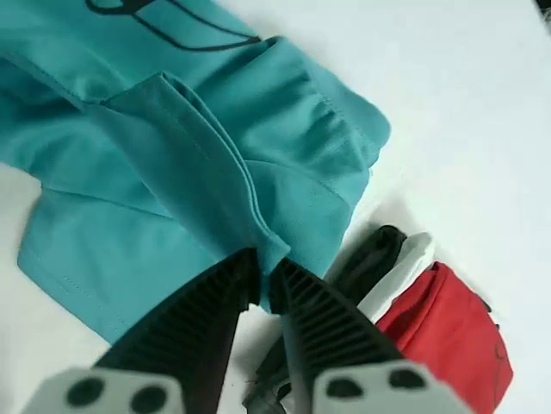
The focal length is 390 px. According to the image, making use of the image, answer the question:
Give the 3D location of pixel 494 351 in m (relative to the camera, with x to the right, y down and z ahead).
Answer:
(0.163, 0.112, 0.302)

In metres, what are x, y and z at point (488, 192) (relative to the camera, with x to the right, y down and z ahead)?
(0.177, -0.013, 0.338)

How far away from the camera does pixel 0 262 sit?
23.0cm

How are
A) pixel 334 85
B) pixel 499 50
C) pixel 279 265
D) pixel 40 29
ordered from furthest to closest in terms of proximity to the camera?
pixel 499 50 > pixel 334 85 > pixel 40 29 > pixel 279 265

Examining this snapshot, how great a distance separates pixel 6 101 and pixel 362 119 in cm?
21.8

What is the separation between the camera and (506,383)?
12.54 inches

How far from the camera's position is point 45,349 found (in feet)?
0.795

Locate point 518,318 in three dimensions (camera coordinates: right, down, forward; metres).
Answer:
(0.219, 0.104, 0.364)

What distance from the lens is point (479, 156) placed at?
33.1 cm

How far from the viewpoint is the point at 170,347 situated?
8.8 centimetres

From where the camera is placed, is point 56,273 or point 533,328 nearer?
point 56,273

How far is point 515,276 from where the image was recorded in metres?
0.357

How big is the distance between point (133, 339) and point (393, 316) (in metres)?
0.210

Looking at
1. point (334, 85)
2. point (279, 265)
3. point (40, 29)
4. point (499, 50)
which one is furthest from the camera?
point (499, 50)

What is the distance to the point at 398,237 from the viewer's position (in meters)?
0.286

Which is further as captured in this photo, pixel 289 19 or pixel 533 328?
pixel 533 328

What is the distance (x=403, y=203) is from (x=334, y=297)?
0.731ft

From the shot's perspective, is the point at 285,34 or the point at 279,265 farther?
the point at 285,34

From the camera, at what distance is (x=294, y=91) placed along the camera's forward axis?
25.5 cm

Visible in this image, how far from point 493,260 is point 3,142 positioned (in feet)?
1.231

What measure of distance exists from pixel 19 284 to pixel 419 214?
28.6cm

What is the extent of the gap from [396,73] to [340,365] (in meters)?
0.266

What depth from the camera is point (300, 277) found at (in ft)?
0.388
